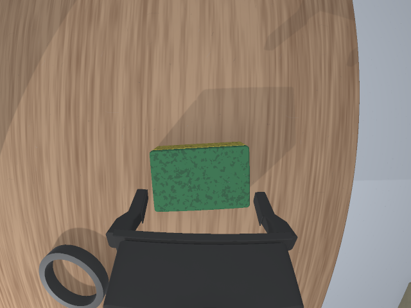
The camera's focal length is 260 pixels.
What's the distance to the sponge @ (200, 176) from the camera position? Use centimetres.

23.2 centimetres

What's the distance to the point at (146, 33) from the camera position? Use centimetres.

25.0 centimetres

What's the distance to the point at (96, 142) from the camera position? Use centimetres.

26.5 centimetres

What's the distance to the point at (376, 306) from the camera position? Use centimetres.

142.1 centimetres

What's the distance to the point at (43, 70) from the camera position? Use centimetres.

25.1 centimetres

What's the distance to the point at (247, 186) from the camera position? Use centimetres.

23.5 centimetres

